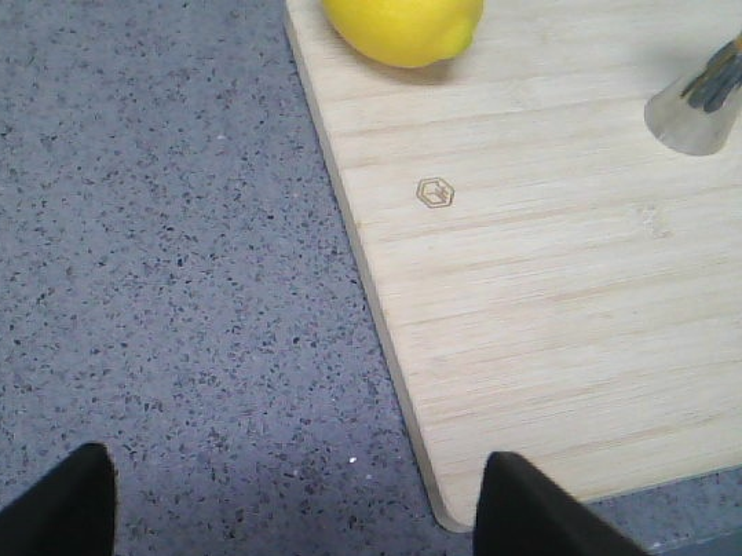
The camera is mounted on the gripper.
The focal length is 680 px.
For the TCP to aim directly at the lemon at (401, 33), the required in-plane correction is 4.6 centimetres right and 7.8 centimetres up.
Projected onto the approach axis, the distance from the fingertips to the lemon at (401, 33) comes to 22.0 centimetres.
